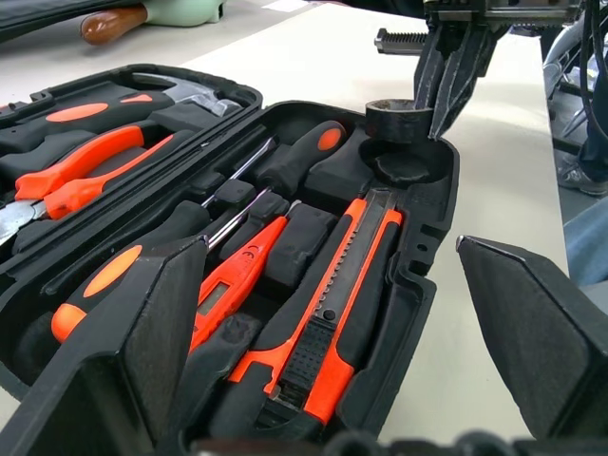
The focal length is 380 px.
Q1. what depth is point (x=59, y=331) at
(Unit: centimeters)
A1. 13.5 cm, roughly.

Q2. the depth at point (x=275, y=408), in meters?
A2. Approximately 0.122 m.

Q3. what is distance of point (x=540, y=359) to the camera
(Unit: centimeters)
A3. I'd say 6.9 cm.

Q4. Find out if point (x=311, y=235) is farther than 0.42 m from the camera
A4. no

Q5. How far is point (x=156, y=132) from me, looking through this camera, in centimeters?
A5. Depth: 25.8 cm.

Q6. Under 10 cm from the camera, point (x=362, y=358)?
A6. no

